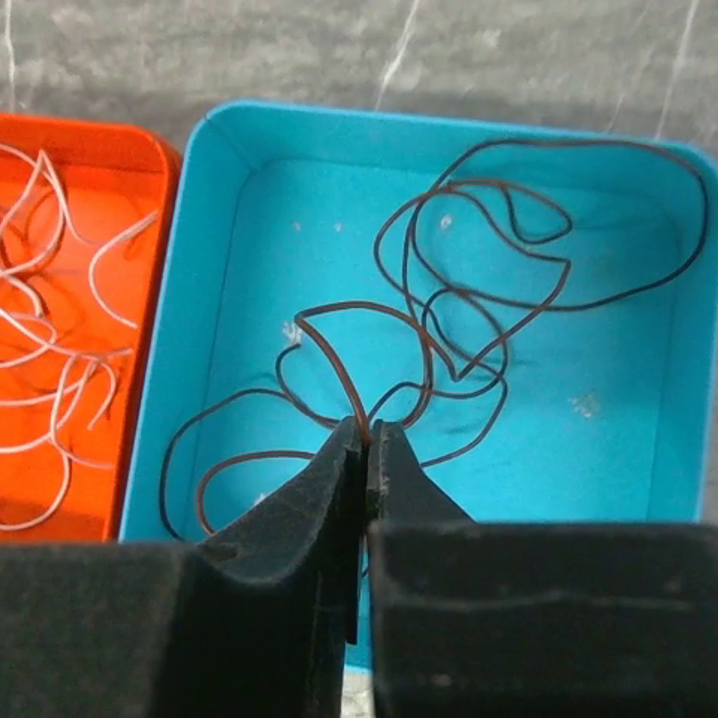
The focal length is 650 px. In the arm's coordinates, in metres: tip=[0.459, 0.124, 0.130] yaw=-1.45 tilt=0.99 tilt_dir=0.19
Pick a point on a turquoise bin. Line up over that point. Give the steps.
Turquoise bin: pixel (679, 389)
Spot straight below the gripper: (414, 436)
Offset right in the picture ≈ 0.097 m
Offset up in the picture ≈ 0.016 m
Picture right, in the arm's axes = (cos(yaw), sin(yaw)) = (cos(-1.45), sin(-1.45)) = (0.121, -0.993)
Picture up, in the arm's axes = (-sin(yaw), cos(yaw)) = (0.993, 0.121)
Move = offset right × picture right + offset up × picture up = 0.097 × (0.121, -0.993) + 0.016 × (0.993, 0.121) = (0.028, -0.094) m
Target = tip + move = (0.459, 0.124) + (0.028, -0.094) = (0.487, 0.030) m
Distance to move = √(0.028² + (-0.094)²) = 0.098 m
Already lined up (within 0.02 m)? 0.098 ≥ 0.02, so no
